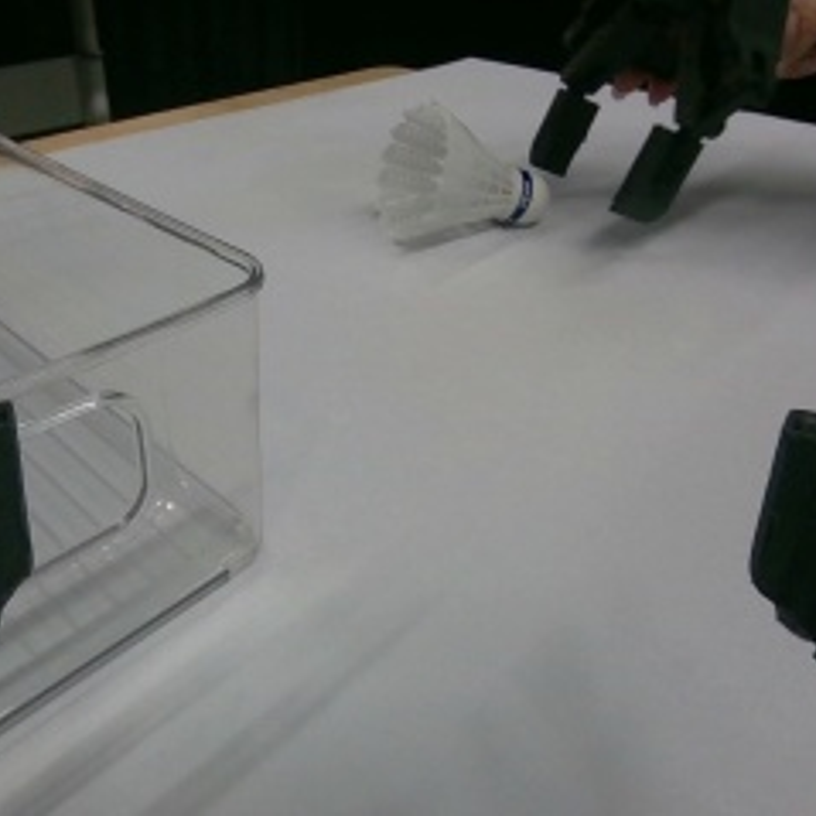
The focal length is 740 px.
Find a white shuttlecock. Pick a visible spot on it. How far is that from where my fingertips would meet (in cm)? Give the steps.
Where the fingertips would meet: pixel (387, 420), depth ≈ 11.2 cm
White shuttlecock: pixel (452, 169), depth ≈ 33.2 cm
Forward = object depth − fingertip depth = 33.2 − 11.2 = 22.0 cm
Right of the fingertips ≈ 4.9 cm
Down from the fingertips ≈ -10.9 cm
Straight-line distance = √(forward² + right² + down²) = √(22.0² + 4.9² + (-10.9)²) = 25.0 cm
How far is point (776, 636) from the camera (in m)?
0.175
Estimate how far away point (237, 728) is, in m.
0.152
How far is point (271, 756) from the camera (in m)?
0.148
